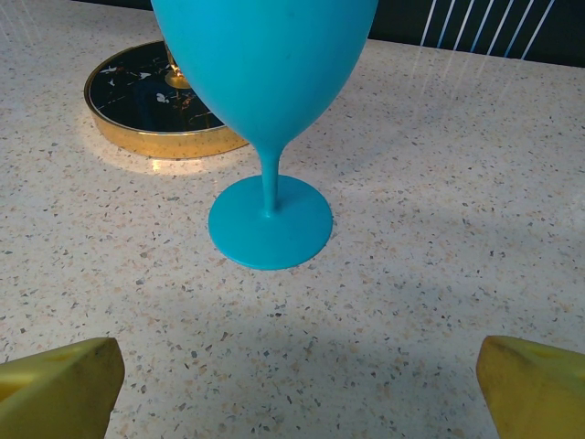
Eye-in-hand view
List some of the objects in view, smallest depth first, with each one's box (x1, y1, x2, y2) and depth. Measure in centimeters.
1. blue wine glass: [152, 0, 378, 270], 10.9 cm
2. black gold round base: [84, 41, 248, 159], 26.3 cm

